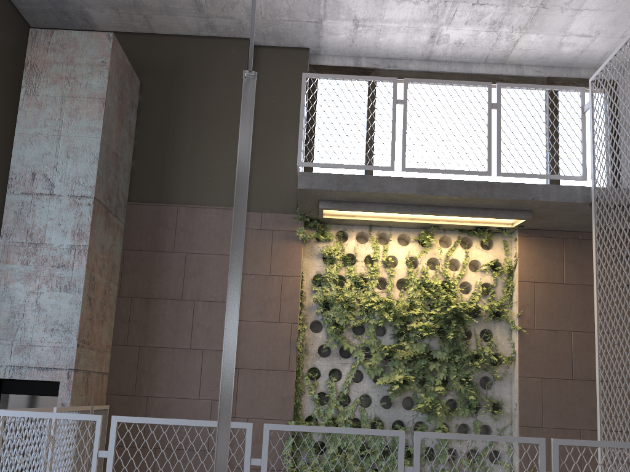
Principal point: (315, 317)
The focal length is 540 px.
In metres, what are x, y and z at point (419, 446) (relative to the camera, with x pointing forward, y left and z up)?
(3.45, -0.67, -0.83)

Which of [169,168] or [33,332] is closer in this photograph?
[33,332]

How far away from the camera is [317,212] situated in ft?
18.4

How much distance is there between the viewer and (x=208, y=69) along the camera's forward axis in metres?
5.97

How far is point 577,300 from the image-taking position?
5668 mm

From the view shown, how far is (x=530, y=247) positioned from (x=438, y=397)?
1.87 metres

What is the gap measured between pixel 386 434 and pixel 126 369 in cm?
311

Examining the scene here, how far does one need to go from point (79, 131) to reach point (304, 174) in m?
2.13

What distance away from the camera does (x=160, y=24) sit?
5880 mm

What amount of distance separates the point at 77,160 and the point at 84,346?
67.2 inches

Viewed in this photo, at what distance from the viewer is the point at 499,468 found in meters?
5.59

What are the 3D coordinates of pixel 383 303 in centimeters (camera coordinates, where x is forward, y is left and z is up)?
(569, -72, 15)

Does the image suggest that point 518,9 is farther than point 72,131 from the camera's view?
Yes

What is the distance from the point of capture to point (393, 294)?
19.2ft

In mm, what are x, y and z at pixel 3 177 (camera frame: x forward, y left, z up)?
(5667, 3267, 1465)

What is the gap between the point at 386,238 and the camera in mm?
6077

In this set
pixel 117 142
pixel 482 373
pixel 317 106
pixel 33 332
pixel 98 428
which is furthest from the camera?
pixel 317 106

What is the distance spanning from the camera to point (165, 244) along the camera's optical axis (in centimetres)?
566

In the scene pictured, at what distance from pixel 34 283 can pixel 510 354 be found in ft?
15.5

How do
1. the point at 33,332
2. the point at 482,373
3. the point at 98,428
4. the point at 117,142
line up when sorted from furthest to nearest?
1. the point at 482,373
2. the point at 117,142
3. the point at 33,332
4. the point at 98,428

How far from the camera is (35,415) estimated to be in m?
3.46

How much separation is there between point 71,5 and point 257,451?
5.04 metres

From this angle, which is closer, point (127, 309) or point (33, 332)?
point (33, 332)
